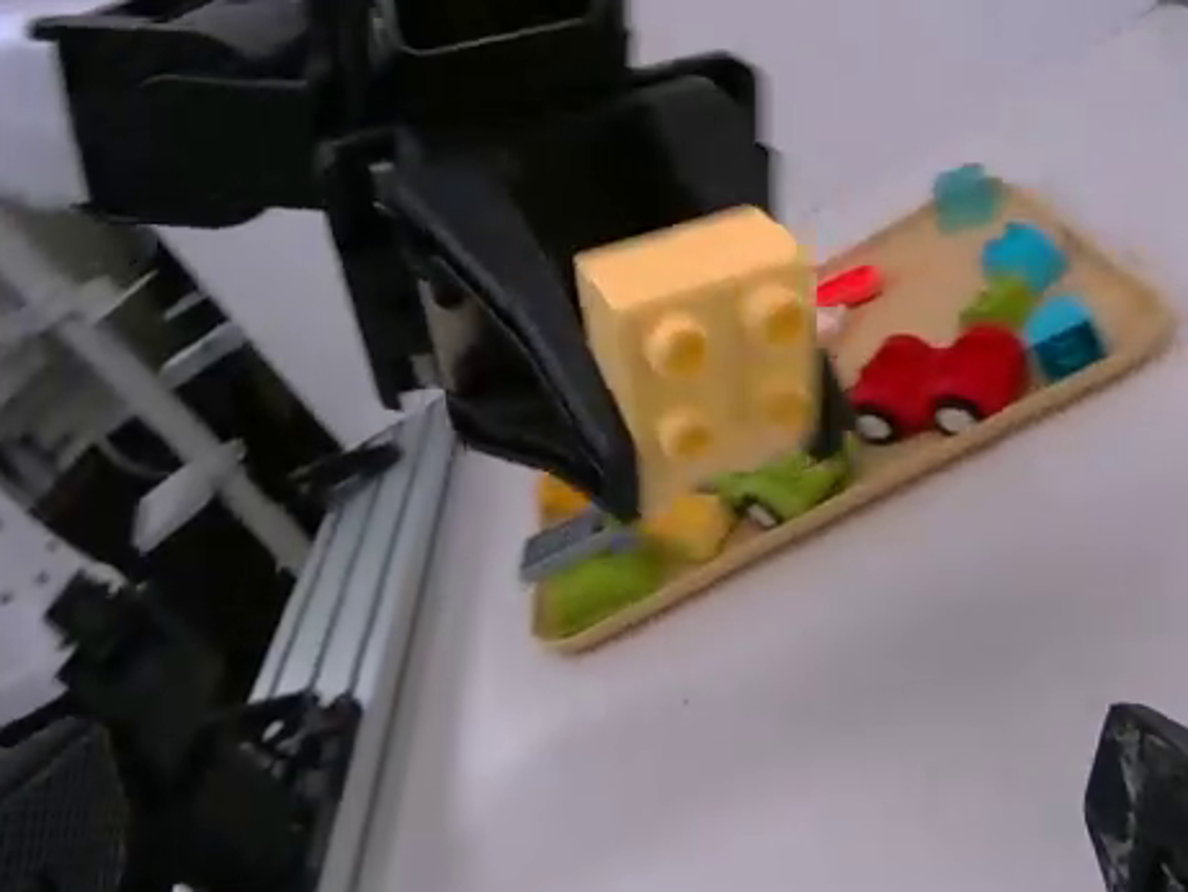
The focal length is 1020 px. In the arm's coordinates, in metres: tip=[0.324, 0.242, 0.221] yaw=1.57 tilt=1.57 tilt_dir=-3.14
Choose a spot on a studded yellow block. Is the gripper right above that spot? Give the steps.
Studded yellow block: pixel (697, 310)
Going straight down, the gripper lands: below the picture
Offset right in the picture ≈ 0.022 m
Offset up in the picture ≈ 0.067 m
Picture right, in the arm's axes = (cos(yaw), sin(yaw)) = (cos(1.57), sin(1.57)) = (0.001, 1.000)
Picture up, in the arm's axes = (-sin(yaw), cos(yaw)) = (-1.000, 0.001)
Move = offset right · picture right + offset up · picture up = 0.022 · (0.001, 1.000) + 0.067 · (-1.000, 0.001) = (-0.067, 0.022) m
Target = tip + move = (0.324, 0.242) + (-0.067, 0.022) = (0.257, 0.264) m
Length of the move = √((-0.067)² + 0.022²) = 0.071 m
Lined up (within 0.02 m)? 0.071 ≥ 0.02, so no
